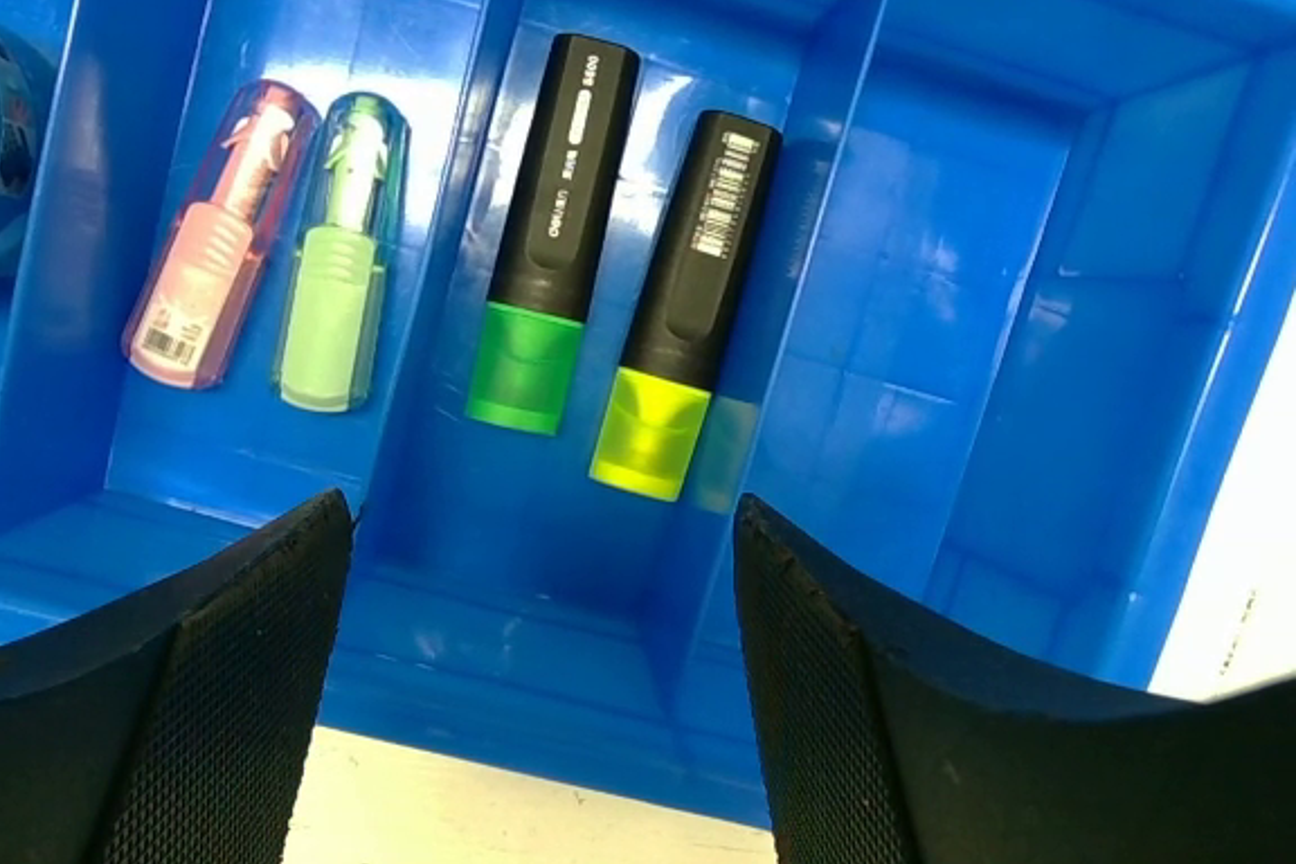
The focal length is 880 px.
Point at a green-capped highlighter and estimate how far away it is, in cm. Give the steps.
Location: (354, 201)
Edge pixels: (317, 411), (374, 95)
Apparent size = √((374 − 317)² + (411 − 95)²) = 321 px
Actual size ≈ 8.6 cm
Depth = focal length × actual size / apparent size = 880 × 8.6 / 321 = 23.6 cm
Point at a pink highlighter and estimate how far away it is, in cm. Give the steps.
Location: (199, 291)
Edge pixels: (163, 383), (275, 82)
Apparent size = √((275 − 163)² + (383 − 82)²) = 321 px
Actual size ≈ 8.5 cm
Depth = focal length × actual size / apparent size = 880 × 8.5 / 321 = 23.3 cm
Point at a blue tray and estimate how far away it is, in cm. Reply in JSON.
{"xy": [1022, 273], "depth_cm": 25.4}
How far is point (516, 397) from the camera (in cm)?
23.8
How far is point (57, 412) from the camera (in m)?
0.216
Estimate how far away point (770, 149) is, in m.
0.235
